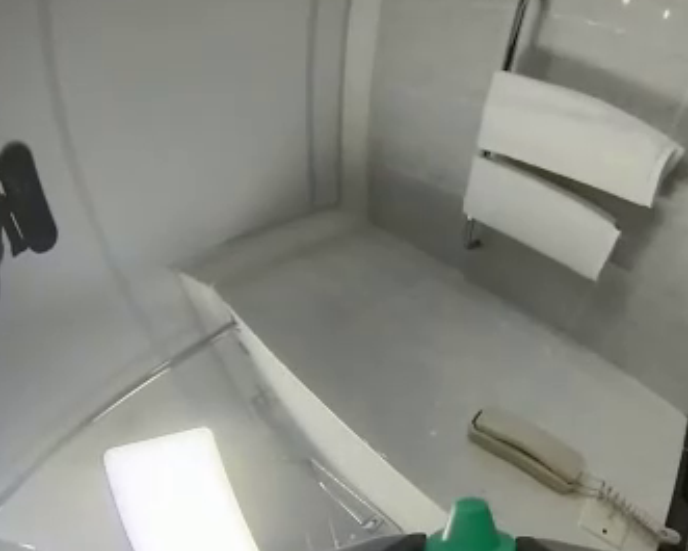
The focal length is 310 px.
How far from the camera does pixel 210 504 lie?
689 millimetres

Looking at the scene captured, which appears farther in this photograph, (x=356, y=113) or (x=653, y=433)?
(x=356, y=113)

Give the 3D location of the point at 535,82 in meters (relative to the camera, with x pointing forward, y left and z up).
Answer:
(0.523, -0.322, 0.400)

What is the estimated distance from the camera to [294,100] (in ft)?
3.149

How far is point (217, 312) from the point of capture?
963 mm

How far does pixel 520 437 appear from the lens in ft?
1.335

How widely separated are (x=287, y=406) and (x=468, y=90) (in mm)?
963

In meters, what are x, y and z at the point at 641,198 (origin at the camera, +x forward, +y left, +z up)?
(0.390, -0.473, 0.172)

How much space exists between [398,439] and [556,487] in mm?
299

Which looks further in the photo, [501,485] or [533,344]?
[533,344]

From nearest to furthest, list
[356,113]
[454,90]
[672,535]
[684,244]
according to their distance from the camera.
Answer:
[672,535]
[684,244]
[454,90]
[356,113]

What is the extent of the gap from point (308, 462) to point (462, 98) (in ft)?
3.905

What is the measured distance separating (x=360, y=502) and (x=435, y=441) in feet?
1.673

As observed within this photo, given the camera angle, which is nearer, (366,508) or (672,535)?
(672,535)

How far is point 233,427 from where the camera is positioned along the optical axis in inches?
46.35

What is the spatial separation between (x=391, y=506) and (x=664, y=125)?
3.256 ft

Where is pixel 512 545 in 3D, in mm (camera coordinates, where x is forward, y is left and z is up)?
(65, -47, -84)

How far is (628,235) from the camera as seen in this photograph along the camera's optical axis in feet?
1.611

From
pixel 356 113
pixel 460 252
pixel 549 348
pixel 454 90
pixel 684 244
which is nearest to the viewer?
pixel 684 244

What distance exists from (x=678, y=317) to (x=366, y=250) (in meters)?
0.897

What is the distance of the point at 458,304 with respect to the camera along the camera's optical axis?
0.807 meters

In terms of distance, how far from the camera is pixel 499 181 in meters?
0.649

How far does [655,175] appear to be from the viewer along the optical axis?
350 mm
